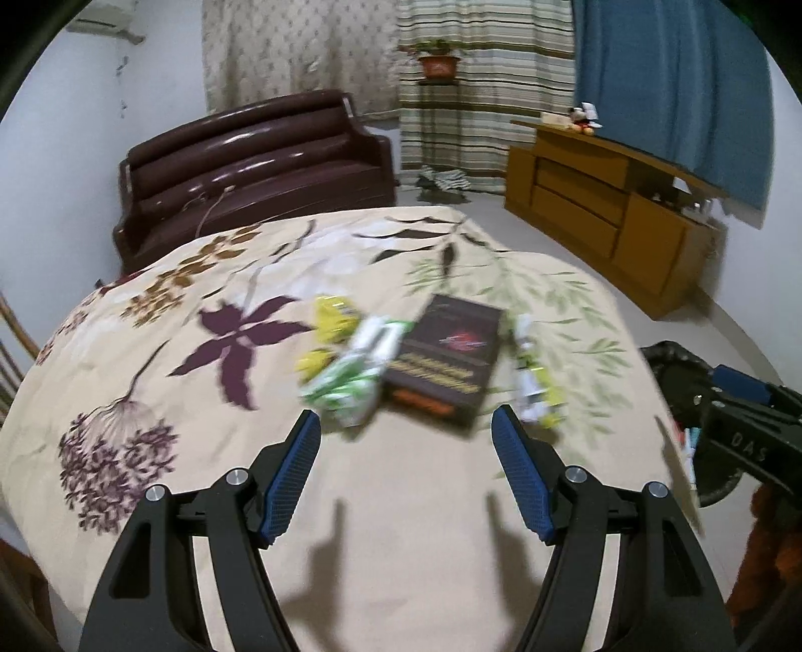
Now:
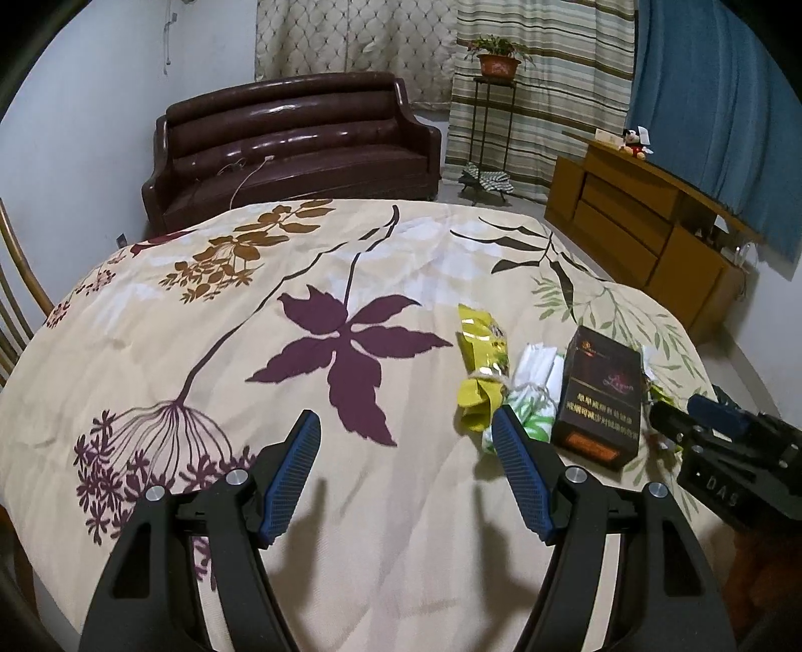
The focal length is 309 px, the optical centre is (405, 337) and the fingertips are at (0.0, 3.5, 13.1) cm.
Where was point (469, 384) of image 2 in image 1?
[305, 355]
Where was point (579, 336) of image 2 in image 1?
[429, 303]
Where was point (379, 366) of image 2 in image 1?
[254, 352]
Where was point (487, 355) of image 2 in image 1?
[330, 331]
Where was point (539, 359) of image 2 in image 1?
[367, 327]
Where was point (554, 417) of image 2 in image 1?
[378, 376]
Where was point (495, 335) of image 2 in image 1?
[346, 314]
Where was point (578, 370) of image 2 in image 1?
[413, 333]
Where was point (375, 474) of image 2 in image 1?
[238, 434]
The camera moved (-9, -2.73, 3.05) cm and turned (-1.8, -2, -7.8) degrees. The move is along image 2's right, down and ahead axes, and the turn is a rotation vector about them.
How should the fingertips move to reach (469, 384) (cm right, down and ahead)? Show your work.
Same point in image 1: (305, 355)
Lens distortion: small
With the camera's turn undone = (305, 355) rotated by (1.8, 2, 7.8) degrees = (316, 332)
Shift in x = 316 - 469 = -153 px
Pixels from centre = 316 - 405 = -89 px
Depth = (focal length × move right - pixels from centre × move ahead) / shift = (309 × (-9) - (-89) × 3.05) / (-153) = (-2781 - (-271.45)) / (-153) = -2509.55 / (-153) = 16.4 cm
Right of the camera = (x - centre x) × depth / focal length = (469 - 405) × 16.4 / 309 = 3.4 cm
Down from the camera = (y - centre y) × depth / focal length = (384 - 337) × 16.4 / 309 = 2.5 cm
Offset = (right, down, depth) - fingertips = (3.4, 2.5, 16.4) - (0.0, 3.5, 13.1) = (3.4, -1.0, 3.3) cm
Between the fingers? no
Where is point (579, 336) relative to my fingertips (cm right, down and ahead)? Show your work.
Same point in image 1: (429, 303)
Lens distortion: too large to triangulate
Depth ≈ 18.3 cm
Right of the camera ≈ 11.6 cm
Down from the camera ≈ 0.0 cm
Offset = (right, down, depth) - fingertips = (11.6, 0.0, 18.3) - (0.0, 3.5, 13.1) = (11.6, -3.5, 5.2) cm
Between the fingers? no
